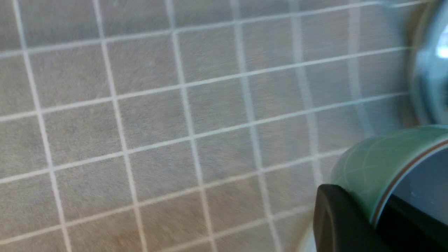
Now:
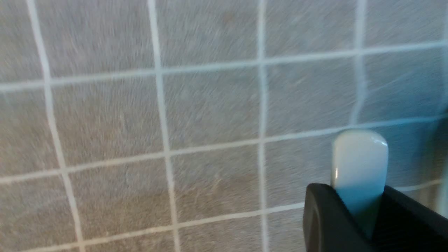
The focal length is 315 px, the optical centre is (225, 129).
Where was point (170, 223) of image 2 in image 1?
out of view
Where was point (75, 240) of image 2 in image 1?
out of view
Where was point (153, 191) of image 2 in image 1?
out of view
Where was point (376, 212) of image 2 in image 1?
on the gripper
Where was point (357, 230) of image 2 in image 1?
on the gripper
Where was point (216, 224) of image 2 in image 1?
out of view
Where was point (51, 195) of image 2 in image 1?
out of view
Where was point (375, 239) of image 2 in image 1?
on the gripper
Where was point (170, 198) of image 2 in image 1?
out of view
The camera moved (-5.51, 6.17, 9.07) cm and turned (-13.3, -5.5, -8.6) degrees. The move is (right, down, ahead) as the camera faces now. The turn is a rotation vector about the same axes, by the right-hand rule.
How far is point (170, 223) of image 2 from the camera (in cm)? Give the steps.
Match in image 1: out of view, so can't triangulate
Depth ≈ 16.0 cm
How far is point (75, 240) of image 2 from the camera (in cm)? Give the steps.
Match in image 1: out of view, so can't triangulate
Depth ≈ 15.5 cm
